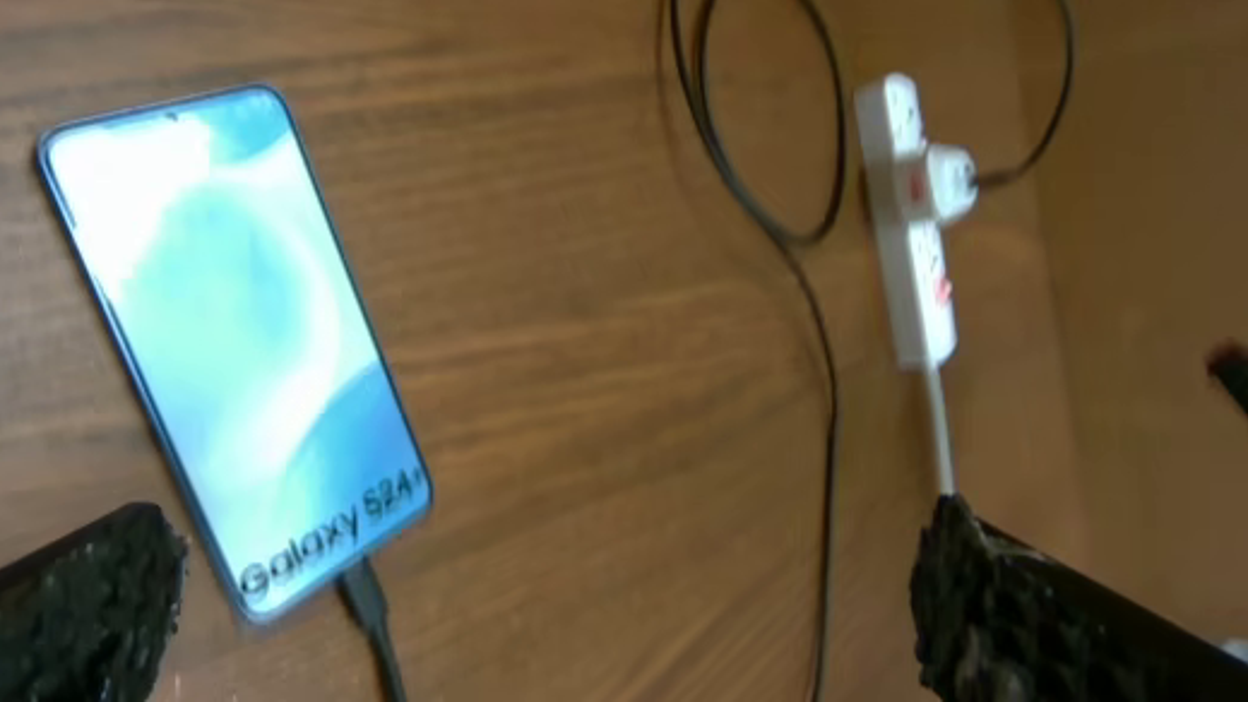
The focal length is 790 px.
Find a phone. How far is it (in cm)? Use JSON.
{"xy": [179, 176], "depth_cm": 23.4}
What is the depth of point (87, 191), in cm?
21.7
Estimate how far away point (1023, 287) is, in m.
0.782
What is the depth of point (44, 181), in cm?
21.7
